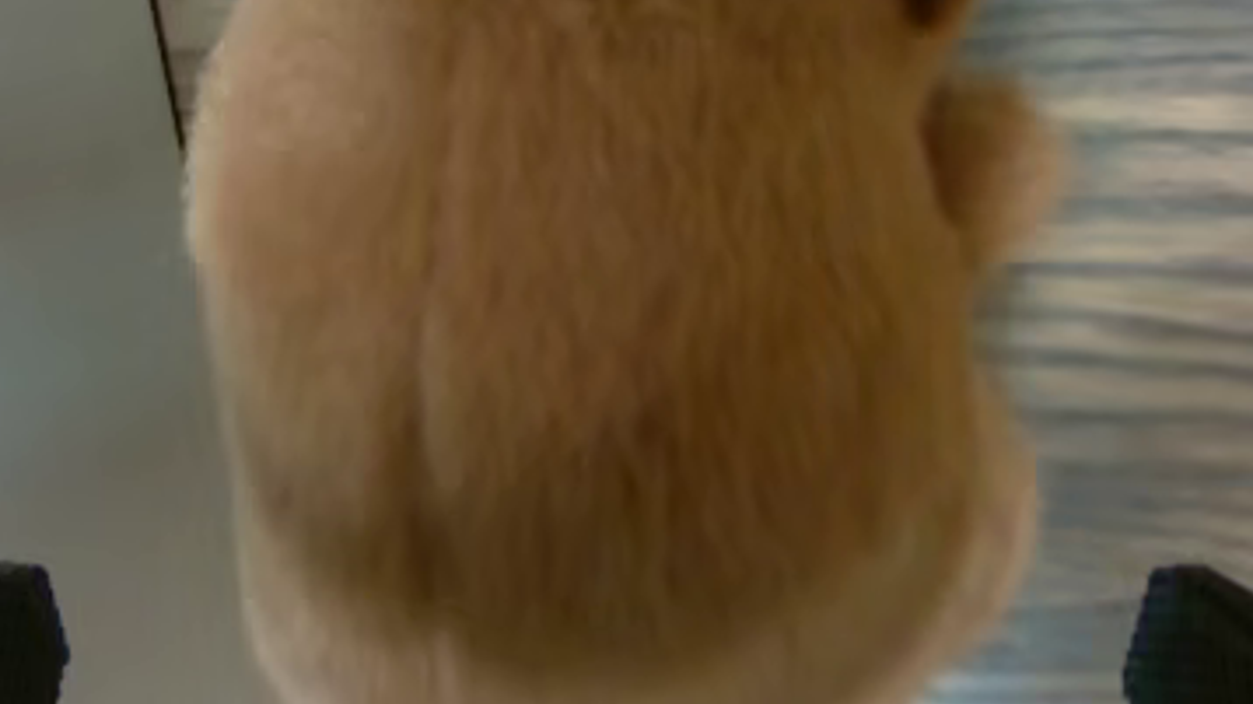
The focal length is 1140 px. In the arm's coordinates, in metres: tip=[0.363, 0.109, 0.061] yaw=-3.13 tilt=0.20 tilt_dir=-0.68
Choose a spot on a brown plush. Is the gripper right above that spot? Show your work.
Brown plush: at (614, 190)
Spot straight below the gripper: (575, 633)
Error right in the image ≈ 0.003 m
Error up in the image ≈ 0.040 m
Image right, in the arm's axes = (cos(yaw), sin(yaw)) = (cos(-3.13), sin(-3.13)) = (-1.000, -0.012)
Image up, in the arm's axes = (-sin(yaw), cos(yaw)) = (0.012, -1.000)
Move = error right × image right + error up × image up = 0.003 × (-1.000, -0.012) + 0.040 × (0.012, -1.000) = (-0.003, -0.040) m
Goal = tip + move = (0.363, 0.109) + (-0.003, -0.040) = (0.360, 0.069) m
Distance to move = √((-0.003)² + (-0.040)²) = 0.040 m
Lined up (within 0.02 m)? 0.040 ≥ 0.02, so no
